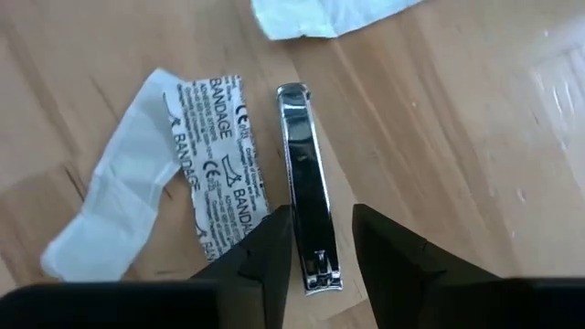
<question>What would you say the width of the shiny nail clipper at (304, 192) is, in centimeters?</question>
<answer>1.3 centimeters</answer>
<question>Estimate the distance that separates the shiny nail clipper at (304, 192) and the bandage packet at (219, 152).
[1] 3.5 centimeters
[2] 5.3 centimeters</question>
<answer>[1]</answer>
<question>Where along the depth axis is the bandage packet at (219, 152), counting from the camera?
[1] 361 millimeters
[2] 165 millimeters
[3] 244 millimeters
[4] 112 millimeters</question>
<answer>[4]</answer>
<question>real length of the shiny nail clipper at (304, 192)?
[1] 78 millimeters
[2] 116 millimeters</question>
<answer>[1]</answer>
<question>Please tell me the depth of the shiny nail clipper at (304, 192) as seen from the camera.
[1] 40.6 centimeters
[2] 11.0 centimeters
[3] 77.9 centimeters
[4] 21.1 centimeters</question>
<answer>[2]</answer>
